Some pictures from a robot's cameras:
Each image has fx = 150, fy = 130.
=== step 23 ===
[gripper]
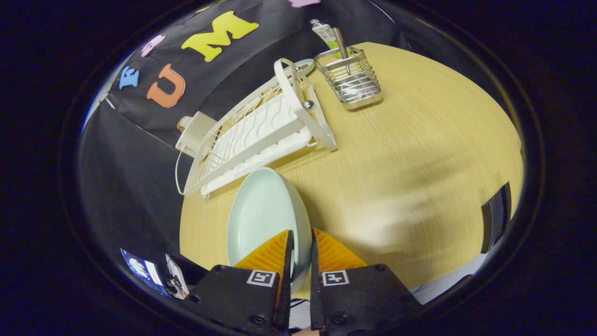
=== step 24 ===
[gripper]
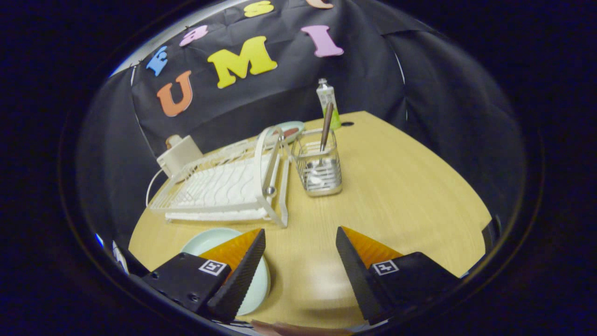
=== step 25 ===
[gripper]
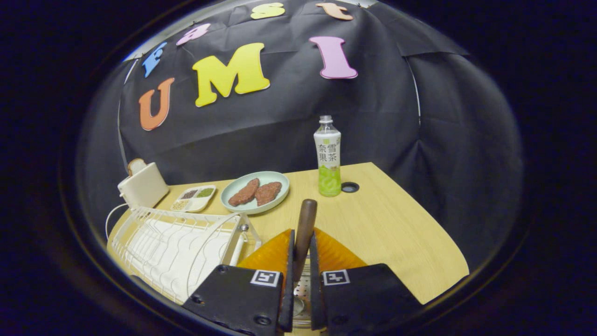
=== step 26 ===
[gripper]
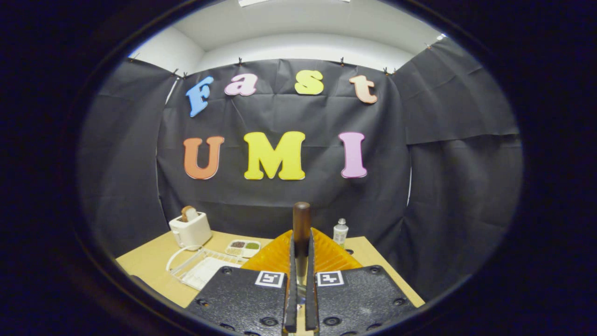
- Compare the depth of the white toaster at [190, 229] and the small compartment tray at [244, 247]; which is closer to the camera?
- The white toaster.
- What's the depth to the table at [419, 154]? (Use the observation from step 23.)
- Approx. 13.2cm.
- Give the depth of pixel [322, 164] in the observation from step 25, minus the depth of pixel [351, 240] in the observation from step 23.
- 17.8cm.
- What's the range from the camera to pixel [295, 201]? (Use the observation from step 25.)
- Approx. 35.7cm.
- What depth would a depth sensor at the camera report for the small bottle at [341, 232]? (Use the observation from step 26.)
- Approx. 52.4cm.
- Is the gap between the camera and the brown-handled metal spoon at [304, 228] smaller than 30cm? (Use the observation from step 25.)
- Yes.
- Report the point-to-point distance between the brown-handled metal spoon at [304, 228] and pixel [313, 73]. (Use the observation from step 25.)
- Approx. 59.0cm.
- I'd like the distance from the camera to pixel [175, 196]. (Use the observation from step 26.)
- Approx. 74.0cm.
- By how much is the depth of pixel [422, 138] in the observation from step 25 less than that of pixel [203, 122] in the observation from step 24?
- 13.8cm.
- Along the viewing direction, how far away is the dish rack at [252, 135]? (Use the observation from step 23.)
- Approx. 36.0cm.
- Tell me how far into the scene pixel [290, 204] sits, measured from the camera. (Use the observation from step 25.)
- Approx. 34.7cm.
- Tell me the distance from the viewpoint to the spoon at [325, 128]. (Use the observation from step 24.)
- Approx. 25.1cm.
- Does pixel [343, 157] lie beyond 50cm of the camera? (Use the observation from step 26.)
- Yes.
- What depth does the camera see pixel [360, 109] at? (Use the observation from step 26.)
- Approx. 82.8cm.
